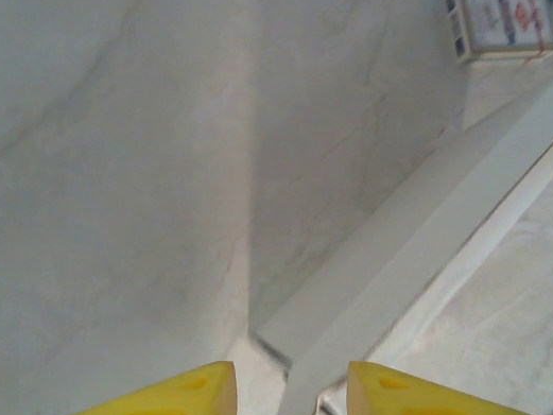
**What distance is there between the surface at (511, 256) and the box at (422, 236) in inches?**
8.0 inches.

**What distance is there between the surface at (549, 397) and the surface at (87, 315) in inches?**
13.5 inches.

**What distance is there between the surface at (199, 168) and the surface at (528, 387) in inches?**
11.7 inches.

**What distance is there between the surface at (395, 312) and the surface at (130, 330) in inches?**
7.0 inches.

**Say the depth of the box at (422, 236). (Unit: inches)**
6.5 inches.

